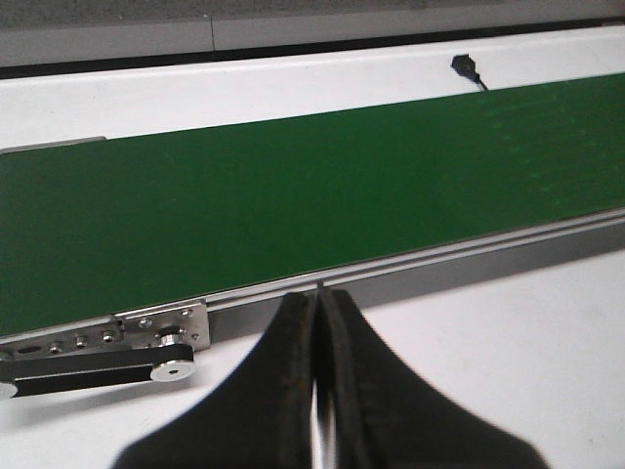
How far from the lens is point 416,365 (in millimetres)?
350

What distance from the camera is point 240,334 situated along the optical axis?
0.357m

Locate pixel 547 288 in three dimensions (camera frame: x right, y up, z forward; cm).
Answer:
(19.5, -6.3, 40.2)

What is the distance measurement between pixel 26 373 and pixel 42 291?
48 mm

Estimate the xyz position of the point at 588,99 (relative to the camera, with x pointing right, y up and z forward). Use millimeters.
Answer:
(255, 106, 449)

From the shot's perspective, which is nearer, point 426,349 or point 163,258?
point 163,258

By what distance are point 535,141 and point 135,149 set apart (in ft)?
1.072

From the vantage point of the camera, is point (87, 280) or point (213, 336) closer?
point (87, 280)

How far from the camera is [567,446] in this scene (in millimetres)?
326

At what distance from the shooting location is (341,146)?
0.388m

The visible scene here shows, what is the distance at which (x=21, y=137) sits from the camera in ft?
1.492

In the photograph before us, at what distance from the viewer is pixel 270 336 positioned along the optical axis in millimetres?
95

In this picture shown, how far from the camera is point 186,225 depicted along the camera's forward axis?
32.8 centimetres

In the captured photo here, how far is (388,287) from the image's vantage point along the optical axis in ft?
1.246

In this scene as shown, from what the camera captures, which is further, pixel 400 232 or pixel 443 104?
pixel 443 104

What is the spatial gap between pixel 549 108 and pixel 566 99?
26mm

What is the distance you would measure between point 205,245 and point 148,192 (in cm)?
6.3
